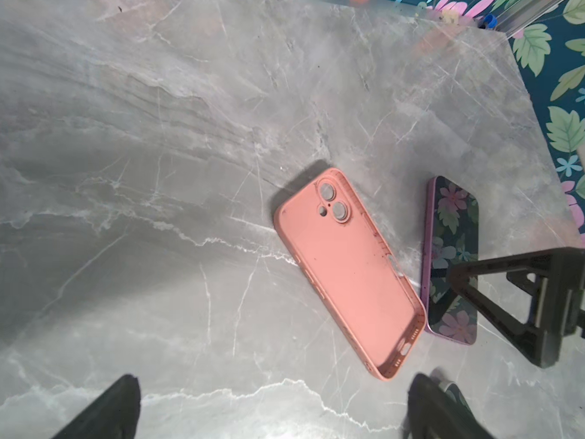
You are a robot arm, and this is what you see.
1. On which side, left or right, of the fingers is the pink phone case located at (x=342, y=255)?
Right
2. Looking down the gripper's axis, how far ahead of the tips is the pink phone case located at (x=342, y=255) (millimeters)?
~134 millimeters
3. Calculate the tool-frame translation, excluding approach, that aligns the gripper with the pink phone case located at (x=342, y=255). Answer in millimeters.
Right 55 millimeters and down 33 millimeters
